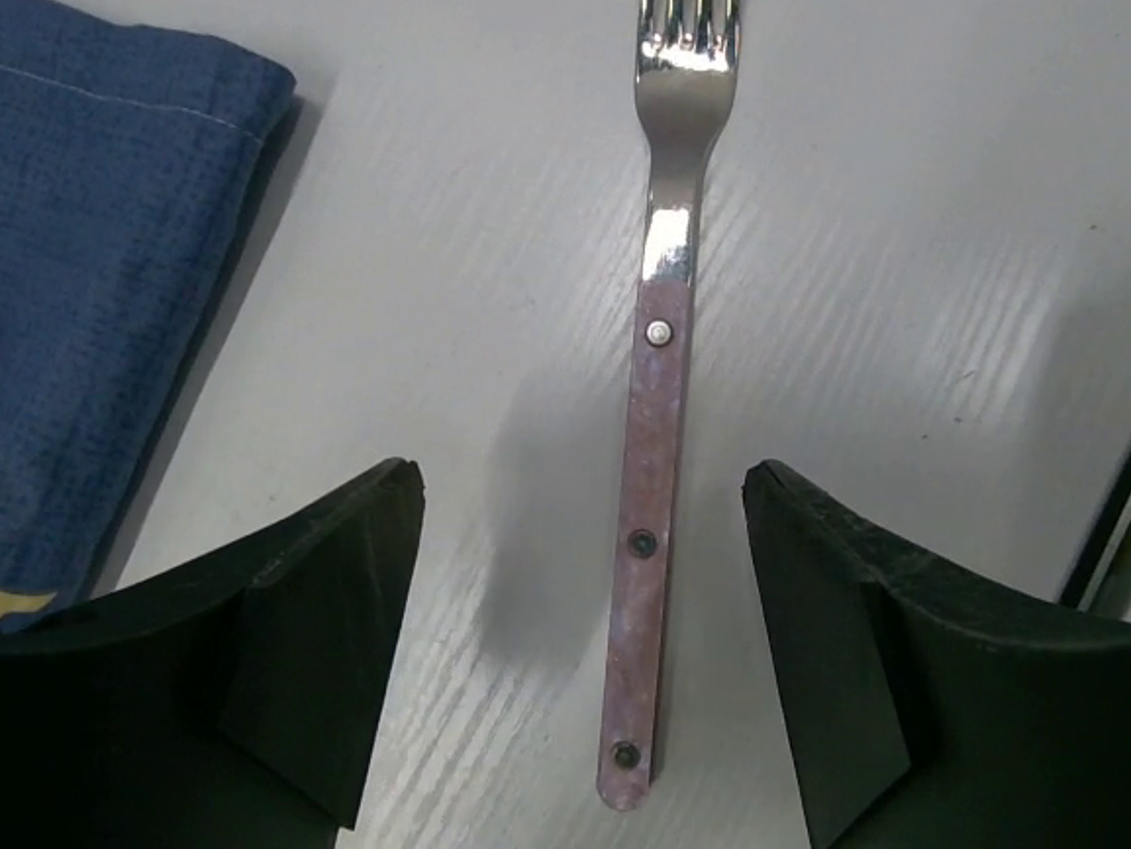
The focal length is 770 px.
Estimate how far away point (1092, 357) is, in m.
0.16
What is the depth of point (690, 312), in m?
0.17
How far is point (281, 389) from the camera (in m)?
0.19
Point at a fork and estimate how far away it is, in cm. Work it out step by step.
Pixel: (655, 477)
Opposite edges: (644, 796), (689, 19)
Size in the image = sqrt((689 - 644)^2 + (796 - 19)^2) = 778 px
True size ≈ 17.6 cm
Distance from the camera = focal length * true size / size in the image = 770 * 17.6 / 778 = 17.4 cm
